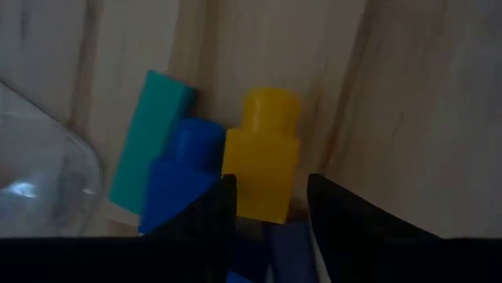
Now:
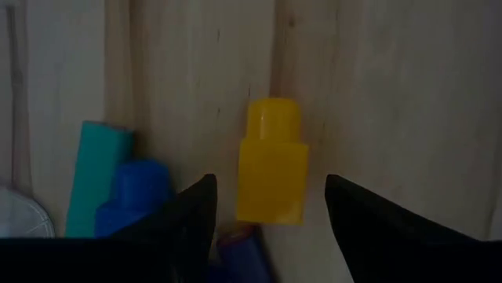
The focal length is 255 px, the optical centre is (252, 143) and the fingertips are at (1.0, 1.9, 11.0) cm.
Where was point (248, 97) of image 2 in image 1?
[321, 75]
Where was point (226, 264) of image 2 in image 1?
[268, 245]
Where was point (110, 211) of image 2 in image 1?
[166, 164]
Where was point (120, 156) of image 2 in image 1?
[180, 110]
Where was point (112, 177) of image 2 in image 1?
[170, 130]
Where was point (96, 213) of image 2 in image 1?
[149, 166]
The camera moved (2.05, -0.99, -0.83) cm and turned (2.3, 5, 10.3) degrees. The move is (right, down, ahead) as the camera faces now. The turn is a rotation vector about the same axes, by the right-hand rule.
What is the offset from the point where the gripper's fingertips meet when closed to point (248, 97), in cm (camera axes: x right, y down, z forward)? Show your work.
In image 1: (321, 75)
Lens distortion: small
Without the rotation = (321, 75) rotated by (-2.3, -5, -10.3) degrees = (285, 78)
Shift in x = 285 - 248 = 37 px
Pixels from centre = 285 - 252 = 33 px
Depth = (focal length * move right - pixels from centre * move ahead) / shift = (255 * 2.05 - 33 * (-0.83)) / 37 = (522.75 - (-27.39)) / 37 = 550.14 / 37 = 14.9 cm
Right of the camera = (x - centre x) * depth / focal length = (248 - 252) * 14.9 / 255 = -0.2 cm
Down from the camera = (y - centre y) * depth / focal length = (97 - 143) * 14.9 / 255 = -2.7 cm
From the fingertips = (right, down, depth) - fingertips = (-0.2, -2.7, 14.9) - (1.0, 1.9, 11.0) = (-1.2, -4.6, 3.9) cm
Between the fingers? no
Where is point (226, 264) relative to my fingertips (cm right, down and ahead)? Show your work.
In image 1: (268, 245)
Lens distortion: small
Without the rotation = (268, 245) rotated by (-2.3, -5, -10.3) degrees = (265, 254)
Shift in x = 265 - 226 = 39 px
Pixels from centre = 265 - 252 = 13 px
Depth = (focal length * move right - pixels from centre * move ahead) / shift = (255 * 2.05 - 13 * (-0.83)) / 39 = (522.75 - (-10.79)) / 39 = 533.54 / 39 = 13.7 cm
Right of the camera = (x - centre x) * depth / focal length = (226 - 252) * 13.7 / 255 = -1.4 cm
Down from the camera = (y - centre y) * depth / focal length = (264 - 143) * 13.7 / 255 = 6.5 cm
From the fingertips = (right, down, depth) - fingertips = (-1.4, 6.5, 13.7) - (1.0, 1.9, 11.0) = (-2.4, 4.6, 2.7) cm
Between the fingers? no
